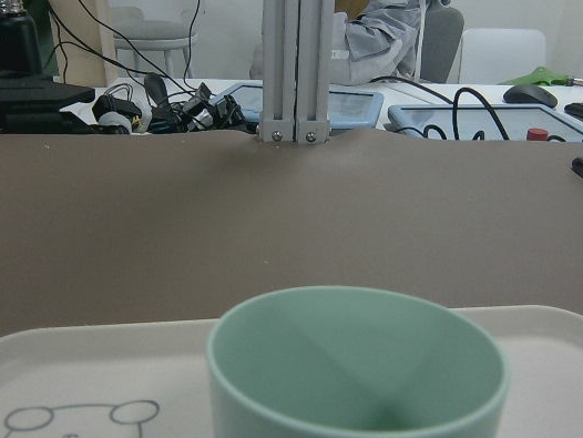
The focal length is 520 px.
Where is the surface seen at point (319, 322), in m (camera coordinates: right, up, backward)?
(0.010, -0.036, -0.183)

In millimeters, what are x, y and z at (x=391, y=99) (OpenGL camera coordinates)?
(205, 245, -1044)

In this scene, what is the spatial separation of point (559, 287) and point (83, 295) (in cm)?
27.4

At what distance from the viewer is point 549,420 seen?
0.710 ft

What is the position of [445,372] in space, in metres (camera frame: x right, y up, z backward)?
(0.053, -0.053, -0.178)

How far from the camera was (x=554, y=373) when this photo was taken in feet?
0.790

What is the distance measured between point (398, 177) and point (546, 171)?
14.5cm

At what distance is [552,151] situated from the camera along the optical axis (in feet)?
1.686

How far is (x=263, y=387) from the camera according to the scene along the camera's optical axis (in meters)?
0.180

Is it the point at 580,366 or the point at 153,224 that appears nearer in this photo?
the point at 580,366

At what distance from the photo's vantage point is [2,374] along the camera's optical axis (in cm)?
23.2

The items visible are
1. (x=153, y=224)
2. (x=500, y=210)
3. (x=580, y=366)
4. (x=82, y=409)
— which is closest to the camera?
(x=82, y=409)

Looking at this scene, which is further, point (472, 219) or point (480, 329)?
point (472, 219)

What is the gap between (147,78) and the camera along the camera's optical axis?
0.882 metres

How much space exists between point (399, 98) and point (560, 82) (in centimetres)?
48.8

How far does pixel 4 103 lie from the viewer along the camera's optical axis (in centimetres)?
52.4

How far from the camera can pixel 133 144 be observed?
1.630 ft

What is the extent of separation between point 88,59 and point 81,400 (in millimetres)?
990

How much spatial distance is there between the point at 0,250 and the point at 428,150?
0.373m

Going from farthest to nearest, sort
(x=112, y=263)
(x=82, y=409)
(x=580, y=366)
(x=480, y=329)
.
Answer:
(x=112, y=263) → (x=580, y=366) → (x=82, y=409) → (x=480, y=329)

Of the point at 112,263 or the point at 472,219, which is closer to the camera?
the point at 112,263

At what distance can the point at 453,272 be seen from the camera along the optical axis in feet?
1.034

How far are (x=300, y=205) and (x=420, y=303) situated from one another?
0.219 m
